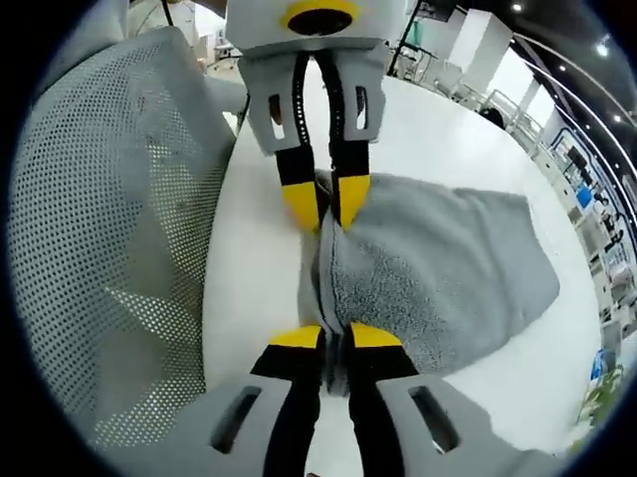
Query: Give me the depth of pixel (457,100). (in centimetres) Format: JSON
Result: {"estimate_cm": 258.8}
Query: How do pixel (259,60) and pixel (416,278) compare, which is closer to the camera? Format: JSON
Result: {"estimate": "pixel (259,60)"}
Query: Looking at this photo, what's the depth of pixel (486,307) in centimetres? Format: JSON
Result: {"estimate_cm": 14.2}
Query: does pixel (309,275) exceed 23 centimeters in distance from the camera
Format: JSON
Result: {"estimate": false}
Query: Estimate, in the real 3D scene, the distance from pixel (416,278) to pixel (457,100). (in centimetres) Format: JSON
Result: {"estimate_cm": 395.9}
